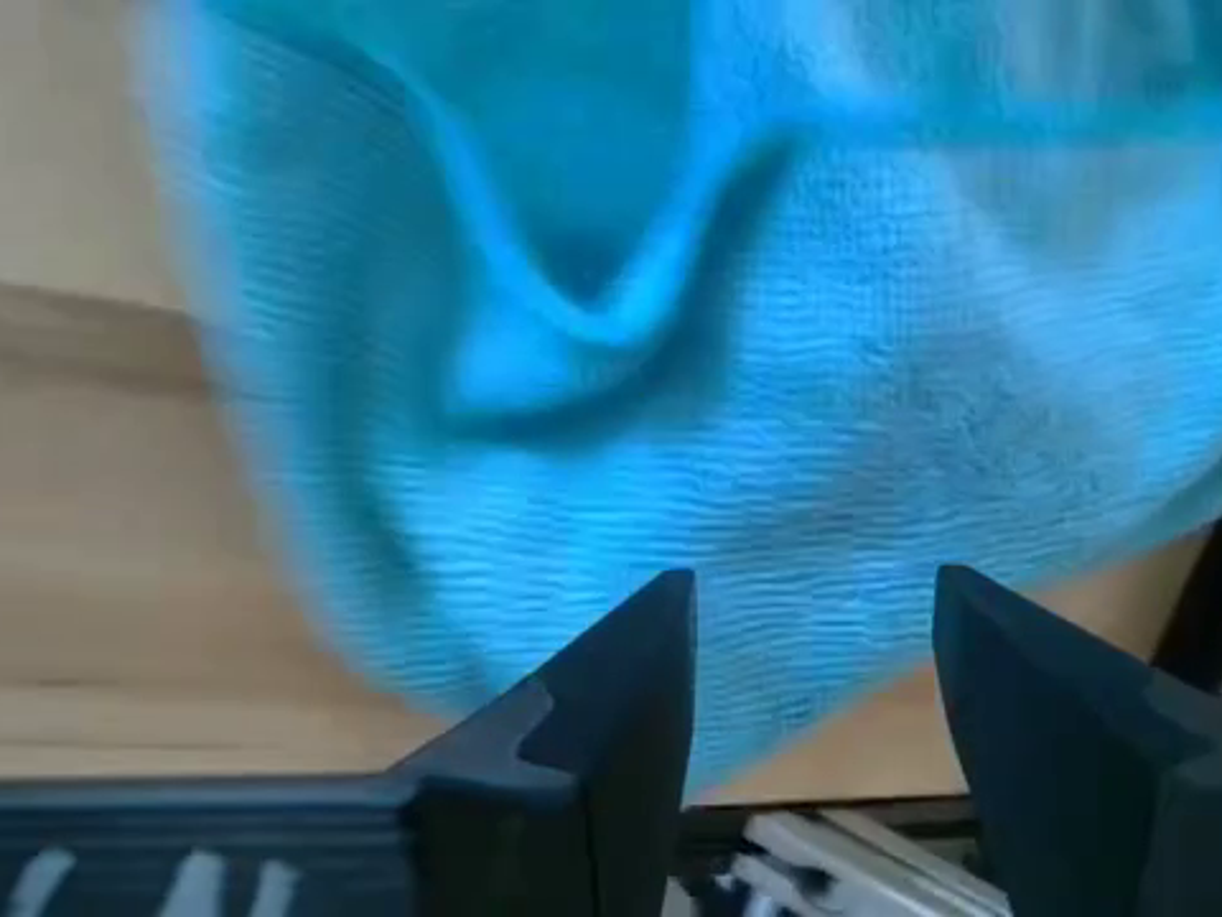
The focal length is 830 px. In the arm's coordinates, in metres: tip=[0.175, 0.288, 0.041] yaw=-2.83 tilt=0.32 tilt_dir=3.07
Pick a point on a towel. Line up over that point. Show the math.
Towel: at (782, 332)
Where the gripper would land: (726, 461)
Offset right in the image ≈ 0.010 m
Offset up in the image ≈ 0.022 m
Image right, in the arm's axes = (cos(yaw), sin(yaw)) = (cos(-2.83), sin(-2.83)) = (-0.952, -0.307)
Image up, in the arm's axes = (-sin(yaw), cos(yaw)) = (0.307, -0.952)
Move = offset right * image right + offset up * image up = 0.010 * (-0.952, -0.307) + 0.022 * (0.307, -0.952) = (-0.003, -0.024) m
Target = tip + move = (0.175, 0.288) + (-0.003, -0.024) = (0.172, 0.264) m
Distance to move = sqrt((-0.003)^2 + (-0.024)^2) = 0.024 m
Lined up before the move (within 0.02 m)? 0.024 >= 0.02, so no
